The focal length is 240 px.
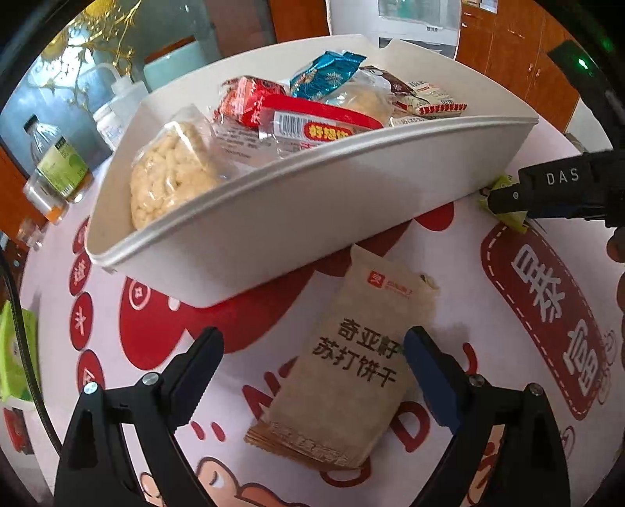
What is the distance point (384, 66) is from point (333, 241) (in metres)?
0.29

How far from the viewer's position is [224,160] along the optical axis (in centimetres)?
13.4

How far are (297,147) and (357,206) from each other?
1.94 inches

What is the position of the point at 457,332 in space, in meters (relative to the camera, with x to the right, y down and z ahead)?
(0.090, 0.042, 0.125)

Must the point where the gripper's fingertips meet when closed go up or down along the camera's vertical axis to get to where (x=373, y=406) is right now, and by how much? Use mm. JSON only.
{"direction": "down", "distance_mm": 36}

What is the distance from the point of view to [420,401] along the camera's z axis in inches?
4.31

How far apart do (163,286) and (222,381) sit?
6.7cm

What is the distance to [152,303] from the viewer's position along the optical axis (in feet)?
0.51

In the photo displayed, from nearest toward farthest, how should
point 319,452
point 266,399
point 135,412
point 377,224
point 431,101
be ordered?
point 135,412, point 319,452, point 266,399, point 377,224, point 431,101

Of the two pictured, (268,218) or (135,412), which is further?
(268,218)

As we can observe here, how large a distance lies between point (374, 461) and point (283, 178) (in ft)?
0.48

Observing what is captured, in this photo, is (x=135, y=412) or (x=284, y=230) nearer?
(x=135, y=412)

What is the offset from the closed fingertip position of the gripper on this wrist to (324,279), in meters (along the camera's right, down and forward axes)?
(0.009, -0.025, 0.020)

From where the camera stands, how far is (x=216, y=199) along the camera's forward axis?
0.239 feet

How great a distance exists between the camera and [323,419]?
0.10 m

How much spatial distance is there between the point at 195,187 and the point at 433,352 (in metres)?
0.13

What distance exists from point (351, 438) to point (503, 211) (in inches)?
7.14

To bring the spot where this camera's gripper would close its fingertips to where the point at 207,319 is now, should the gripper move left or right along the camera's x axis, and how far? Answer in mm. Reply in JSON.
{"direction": "left", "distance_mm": 68}

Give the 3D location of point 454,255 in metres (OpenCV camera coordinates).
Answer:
(0.100, -0.006, 0.147)

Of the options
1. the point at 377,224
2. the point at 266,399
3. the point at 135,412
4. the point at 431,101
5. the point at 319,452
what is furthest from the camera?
the point at 431,101

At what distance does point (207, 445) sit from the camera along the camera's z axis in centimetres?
10.7

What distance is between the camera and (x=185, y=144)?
114mm

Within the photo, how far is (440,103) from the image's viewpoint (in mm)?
169

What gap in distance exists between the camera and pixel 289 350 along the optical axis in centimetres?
13.2

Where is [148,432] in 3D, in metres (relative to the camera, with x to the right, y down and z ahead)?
(-0.045, 0.047, 0.043)

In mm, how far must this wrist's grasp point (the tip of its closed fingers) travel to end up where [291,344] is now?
16

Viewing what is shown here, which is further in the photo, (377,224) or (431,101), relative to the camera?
(431,101)
